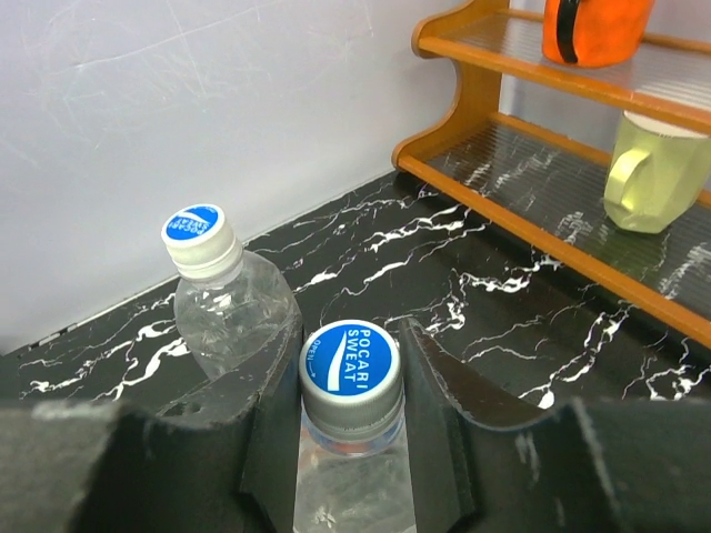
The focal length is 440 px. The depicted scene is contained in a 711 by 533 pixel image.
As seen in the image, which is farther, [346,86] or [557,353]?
[346,86]

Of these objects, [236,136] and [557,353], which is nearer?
[557,353]

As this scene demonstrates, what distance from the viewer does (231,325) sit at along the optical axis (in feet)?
0.710

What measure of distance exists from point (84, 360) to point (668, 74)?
1.977 ft

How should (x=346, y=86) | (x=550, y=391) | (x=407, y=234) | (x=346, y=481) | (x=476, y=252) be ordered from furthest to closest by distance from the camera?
(x=346, y=86) → (x=407, y=234) → (x=476, y=252) → (x=550, y=391) → (x=346, y=481)

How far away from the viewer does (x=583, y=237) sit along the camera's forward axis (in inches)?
17.85

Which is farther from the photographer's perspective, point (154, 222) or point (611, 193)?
point (154, 222)

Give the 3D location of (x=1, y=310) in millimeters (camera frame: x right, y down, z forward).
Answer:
(-390, 43, 468)

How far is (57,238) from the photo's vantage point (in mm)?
460

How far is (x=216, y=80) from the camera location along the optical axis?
1.523ft

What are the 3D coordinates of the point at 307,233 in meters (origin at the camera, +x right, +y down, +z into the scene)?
(-0.063, -0.045, 0.518)

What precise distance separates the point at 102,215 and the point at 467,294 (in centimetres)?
39.9

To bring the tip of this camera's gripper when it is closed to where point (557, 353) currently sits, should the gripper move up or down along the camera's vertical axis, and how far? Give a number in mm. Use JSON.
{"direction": "down", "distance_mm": 50}

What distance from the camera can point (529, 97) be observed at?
0.614 meters

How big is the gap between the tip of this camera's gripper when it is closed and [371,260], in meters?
0.325

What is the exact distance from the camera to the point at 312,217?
541 millimetres

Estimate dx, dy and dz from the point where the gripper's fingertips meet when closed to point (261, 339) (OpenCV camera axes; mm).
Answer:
(-49, 16, 76)

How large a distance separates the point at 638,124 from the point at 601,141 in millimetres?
220

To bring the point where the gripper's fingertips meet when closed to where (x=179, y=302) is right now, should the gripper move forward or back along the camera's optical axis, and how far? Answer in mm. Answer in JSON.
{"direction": "forward", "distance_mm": 69}

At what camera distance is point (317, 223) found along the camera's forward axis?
53.0cm

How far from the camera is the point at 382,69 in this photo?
569 mm

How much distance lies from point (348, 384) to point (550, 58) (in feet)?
1.327

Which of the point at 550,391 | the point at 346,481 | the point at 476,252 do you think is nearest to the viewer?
the point at 346,481

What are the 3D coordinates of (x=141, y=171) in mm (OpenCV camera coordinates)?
(-238, -109, 471)

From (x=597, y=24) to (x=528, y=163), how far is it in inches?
8.72

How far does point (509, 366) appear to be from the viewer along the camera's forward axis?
360 millimetres

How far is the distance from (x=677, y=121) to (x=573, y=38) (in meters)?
0.108
